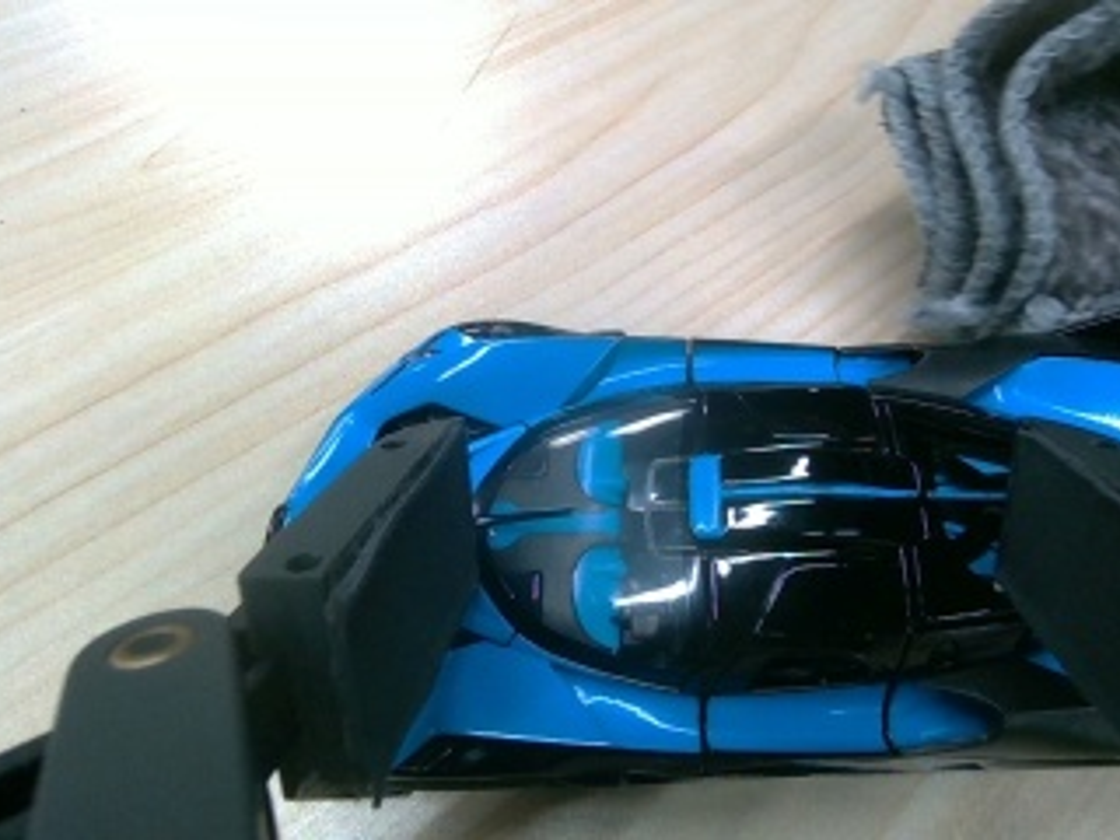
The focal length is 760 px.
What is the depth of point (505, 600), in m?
0.091
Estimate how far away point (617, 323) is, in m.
0.152
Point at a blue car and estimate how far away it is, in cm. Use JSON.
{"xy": [740, 614], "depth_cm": 8.6}
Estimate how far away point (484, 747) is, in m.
0.083
